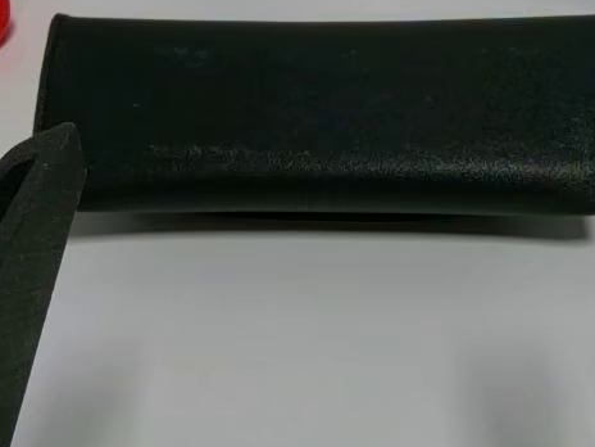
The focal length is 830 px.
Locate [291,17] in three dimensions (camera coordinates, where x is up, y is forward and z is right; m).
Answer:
(0.083, 0.333, -0.002)

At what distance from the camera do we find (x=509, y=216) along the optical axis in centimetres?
25.0

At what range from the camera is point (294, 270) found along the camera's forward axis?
0.794ft

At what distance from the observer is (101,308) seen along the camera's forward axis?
0.238 meters

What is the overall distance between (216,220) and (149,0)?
0.137 metres

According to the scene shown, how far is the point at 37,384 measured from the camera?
22.3 centimetres

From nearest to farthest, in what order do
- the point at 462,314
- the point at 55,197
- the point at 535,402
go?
the point at 55,197 < the point at 535,402 < the point at 462,314

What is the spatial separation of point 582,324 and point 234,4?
19.8 centimetres

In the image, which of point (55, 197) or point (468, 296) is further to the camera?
point (468, 296)

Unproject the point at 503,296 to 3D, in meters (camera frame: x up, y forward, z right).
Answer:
(-0.020, 0.230, 0.057)

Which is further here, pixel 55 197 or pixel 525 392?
pixel 525 392

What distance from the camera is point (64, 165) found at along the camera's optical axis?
0.115 m

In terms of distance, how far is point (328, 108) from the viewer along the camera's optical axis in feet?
0.758

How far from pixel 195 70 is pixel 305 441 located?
0.351 ft

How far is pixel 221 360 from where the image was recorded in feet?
0.732

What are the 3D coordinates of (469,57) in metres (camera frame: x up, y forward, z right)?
(0.047, 0.231, 0.049)

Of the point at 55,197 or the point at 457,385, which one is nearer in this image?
the point at 55,197

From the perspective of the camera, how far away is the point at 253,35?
0.791ft

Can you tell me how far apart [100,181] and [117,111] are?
0.068 ft

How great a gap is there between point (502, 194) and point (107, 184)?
0.356 feet

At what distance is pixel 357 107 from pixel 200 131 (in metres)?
0.044

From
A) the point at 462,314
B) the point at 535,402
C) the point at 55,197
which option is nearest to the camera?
the point at 55,197

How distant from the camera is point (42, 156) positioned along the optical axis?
0.111 meters
